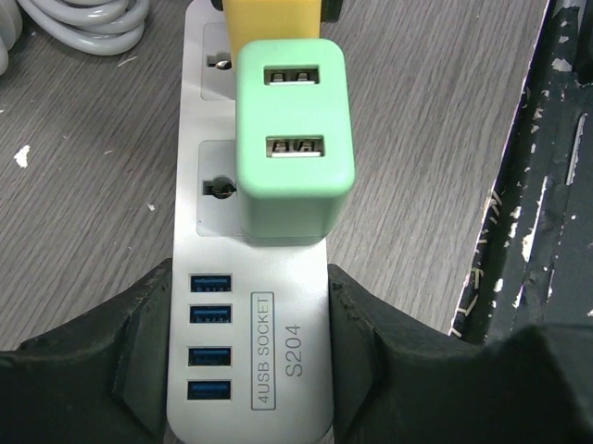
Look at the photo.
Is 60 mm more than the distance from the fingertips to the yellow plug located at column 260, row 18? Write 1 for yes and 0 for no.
0
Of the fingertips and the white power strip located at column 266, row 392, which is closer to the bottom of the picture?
The white power strip located at column 266, row 392 is closer to the bottom edge than the fingertips.
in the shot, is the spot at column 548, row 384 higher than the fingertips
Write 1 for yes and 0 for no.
0.
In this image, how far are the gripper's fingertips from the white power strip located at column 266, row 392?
Something like 47 mm.
